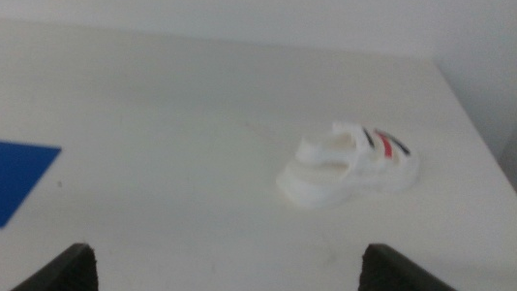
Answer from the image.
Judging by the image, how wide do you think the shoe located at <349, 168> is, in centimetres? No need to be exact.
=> 6 centimeters
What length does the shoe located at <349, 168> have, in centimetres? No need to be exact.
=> 11 centimeters
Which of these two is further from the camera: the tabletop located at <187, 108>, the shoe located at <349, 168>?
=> the tabletop
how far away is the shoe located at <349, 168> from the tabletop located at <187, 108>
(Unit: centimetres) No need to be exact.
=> 20 centimeters
